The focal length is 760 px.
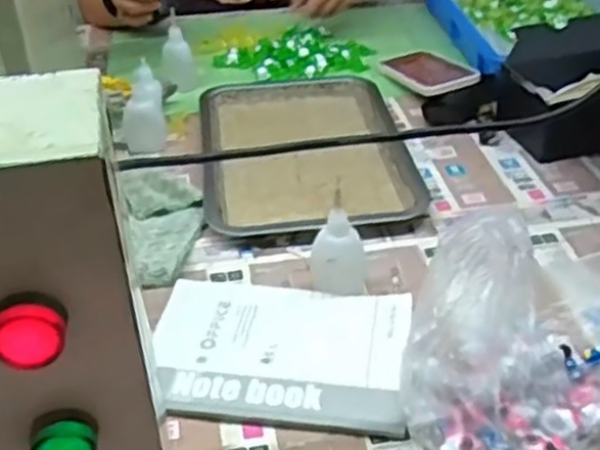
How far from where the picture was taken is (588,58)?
2.674ft

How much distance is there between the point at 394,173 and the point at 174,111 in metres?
0.292

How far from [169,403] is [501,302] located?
9.31 inches

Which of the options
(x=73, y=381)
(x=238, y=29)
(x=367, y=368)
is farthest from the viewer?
(x=238, y=29)

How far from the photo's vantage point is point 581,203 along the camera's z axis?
0.722m

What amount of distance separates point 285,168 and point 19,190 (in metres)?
0.520

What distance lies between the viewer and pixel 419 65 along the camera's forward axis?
97.2 centimetres

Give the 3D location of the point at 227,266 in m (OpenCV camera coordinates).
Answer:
(-0.063, 0.036, 0.662)

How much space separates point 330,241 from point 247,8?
0.650 metres

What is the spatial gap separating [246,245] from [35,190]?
16.32 inches

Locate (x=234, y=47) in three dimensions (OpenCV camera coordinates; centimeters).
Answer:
(-8.7, -23.5, 101.2)

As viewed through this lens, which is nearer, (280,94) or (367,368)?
(367,368)

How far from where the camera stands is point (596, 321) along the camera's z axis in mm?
592

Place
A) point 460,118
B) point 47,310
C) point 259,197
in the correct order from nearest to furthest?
point 47,310
point 259,197
point 460,118

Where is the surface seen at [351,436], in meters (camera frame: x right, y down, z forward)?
(0.034, 0.141, 0.512)

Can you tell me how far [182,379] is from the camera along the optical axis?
54.5cm

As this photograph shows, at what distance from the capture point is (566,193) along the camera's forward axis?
73.7cm

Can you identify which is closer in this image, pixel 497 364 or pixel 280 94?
pixel 497 364

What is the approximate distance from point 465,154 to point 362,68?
236 millimetres

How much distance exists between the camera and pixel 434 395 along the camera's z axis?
0.515 meters

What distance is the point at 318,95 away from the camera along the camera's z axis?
2.943 ft

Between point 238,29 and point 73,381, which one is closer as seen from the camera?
point 73,381

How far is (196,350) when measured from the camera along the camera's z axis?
0.574 metres
